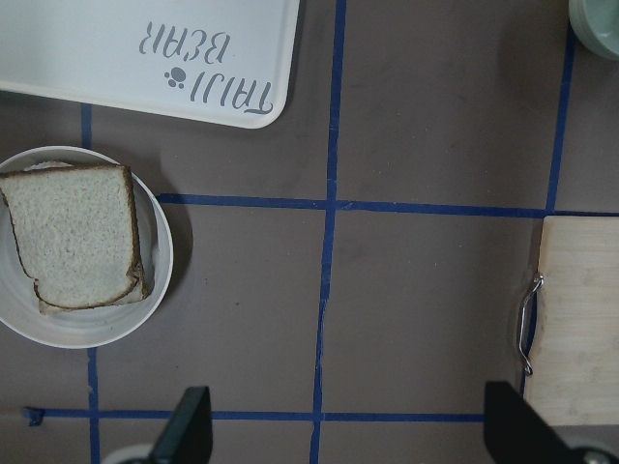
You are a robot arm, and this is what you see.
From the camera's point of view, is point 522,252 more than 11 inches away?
Yes
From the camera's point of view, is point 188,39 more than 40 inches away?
No
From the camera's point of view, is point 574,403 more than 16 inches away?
Yes
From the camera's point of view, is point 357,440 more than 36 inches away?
No
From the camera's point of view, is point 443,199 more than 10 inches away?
Yes
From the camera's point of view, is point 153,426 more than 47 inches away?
No
